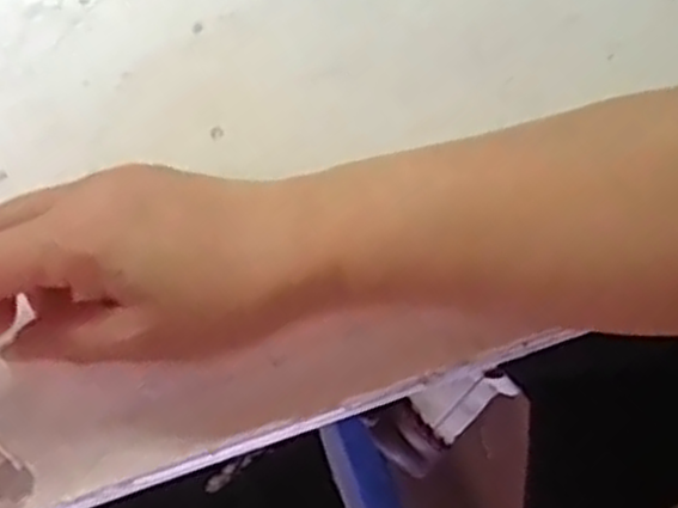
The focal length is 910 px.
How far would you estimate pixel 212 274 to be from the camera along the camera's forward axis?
30.8 cm

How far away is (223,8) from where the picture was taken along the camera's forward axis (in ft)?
1.283

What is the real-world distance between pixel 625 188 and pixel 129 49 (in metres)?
0.219

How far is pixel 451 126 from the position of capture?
0.371 meters

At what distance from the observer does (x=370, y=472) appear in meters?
0.652

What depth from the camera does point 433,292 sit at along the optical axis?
1.017 ft

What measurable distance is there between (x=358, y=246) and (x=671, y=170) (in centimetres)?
10.8

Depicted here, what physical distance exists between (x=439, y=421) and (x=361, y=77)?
27.3cm

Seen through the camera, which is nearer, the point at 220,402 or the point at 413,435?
the point at 220,402

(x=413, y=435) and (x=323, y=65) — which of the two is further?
(x=413, y=435)

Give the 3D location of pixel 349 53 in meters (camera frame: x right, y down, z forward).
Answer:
(0.005, -0.085, 0.383)

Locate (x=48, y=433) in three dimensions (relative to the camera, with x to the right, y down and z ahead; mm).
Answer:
(-103, 64, 363)

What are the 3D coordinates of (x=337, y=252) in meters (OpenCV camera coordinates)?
(0.001, -0.001, 0.308)

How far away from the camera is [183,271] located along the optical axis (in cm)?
30.7

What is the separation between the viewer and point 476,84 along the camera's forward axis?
0.372 metres

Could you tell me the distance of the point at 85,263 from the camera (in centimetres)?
30.6

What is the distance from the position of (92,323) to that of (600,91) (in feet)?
0.686

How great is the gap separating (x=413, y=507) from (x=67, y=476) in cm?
70.1

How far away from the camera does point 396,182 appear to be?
30.6cm

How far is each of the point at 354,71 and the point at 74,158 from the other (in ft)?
0.383
